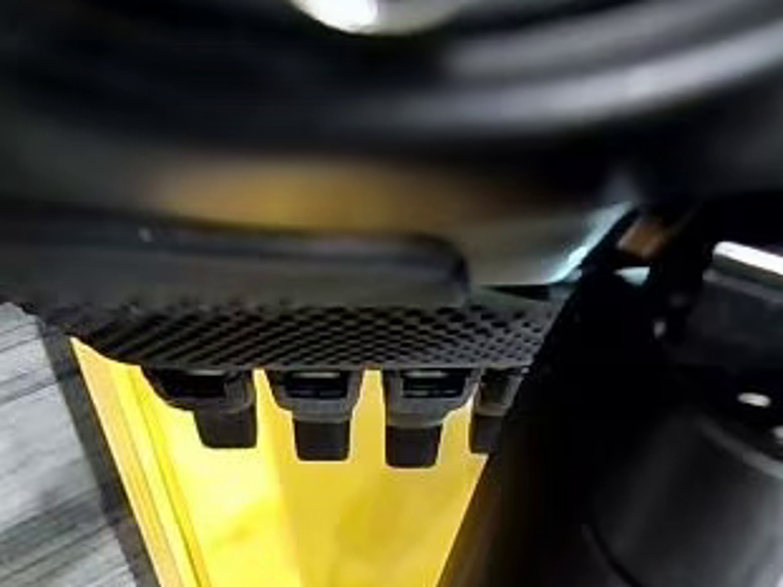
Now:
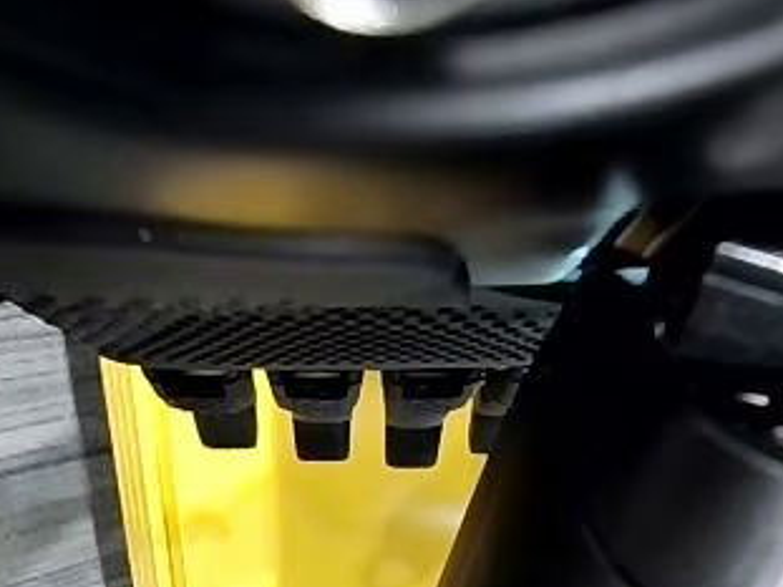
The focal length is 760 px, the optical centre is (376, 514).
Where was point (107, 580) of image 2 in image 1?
[112, 513]
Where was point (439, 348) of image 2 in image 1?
on the gripper
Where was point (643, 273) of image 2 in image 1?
on the gripper
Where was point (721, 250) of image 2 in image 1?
on the gripper
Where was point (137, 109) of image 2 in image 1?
on the gripper
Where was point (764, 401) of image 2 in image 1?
on the gripper
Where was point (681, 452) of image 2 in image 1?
on the gripper
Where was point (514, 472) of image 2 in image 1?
on the gripper
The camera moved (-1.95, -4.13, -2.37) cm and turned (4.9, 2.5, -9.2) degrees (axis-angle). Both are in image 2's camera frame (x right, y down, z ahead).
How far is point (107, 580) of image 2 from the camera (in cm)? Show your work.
Same point in image 1: (112, 513)
Lens distortion: small
Without the rotation = (112, 513) rotated by (-4.9, -2.5, 9.2) degrees = (72, 533)
Disparity in y = 533 - 580 = -47 px
Pixels from centre = 533 - 514 = 19 px
Depth = (focal length * move down - pixels from centre * move ahead) / disparity = (760 * (-4.13) - 19 * (-2.37)) / (-47) = (-3138.8 - (-45.03)) / (-47) = -3093.77 / (-47) = 65.8 cm
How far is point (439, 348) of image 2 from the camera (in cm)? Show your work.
Same point in image 1: it moves with the camera, so can't triangulate
Depth by eye ≈ 9.3 cm
